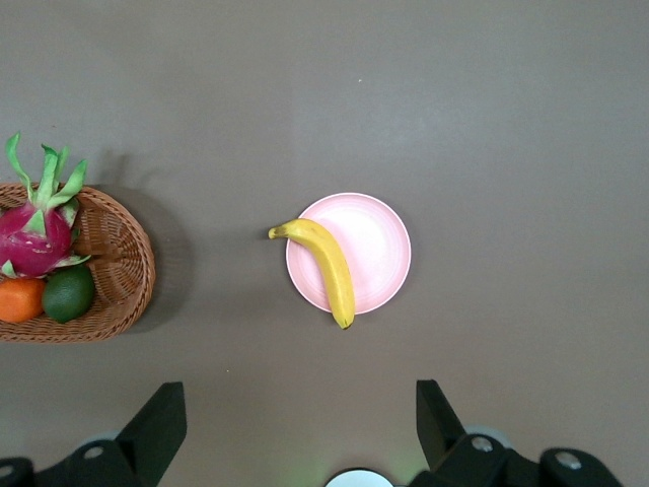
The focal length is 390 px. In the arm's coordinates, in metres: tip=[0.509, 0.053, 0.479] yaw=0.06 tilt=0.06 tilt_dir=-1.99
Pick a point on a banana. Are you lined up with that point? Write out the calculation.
Banana: at (307, 232)
Going straight down, the gripper lands at: (324, 235)
Error right in the image ≈ -0.026 m
Error up in the image ≈ 0.006 m
Image right, in the arm's axes = (cos(yaw), sin(yaw)) = (cos(0.06), sin(0.06)) = (0.998, 0.060)
Image up, in the arm's axes = (-sin(yaw), cos(yaw)) = (-0.060, 0.998)
Move = error right × image right + error up × image up = -0.026 × (0.998, 0.060) + 0.006 × (-0.060, 0.998) = (-0.026, 0.004) m
New position = tip + move = (0.509, 0.053) + (-0.026, 0.004) = (0.483, 0.057) m
Length of the move = √((-0.026)² + 0.004²) = 0.026 m
Lined up (within 0.02 m)? 0.026 ≥ 0.02, so no
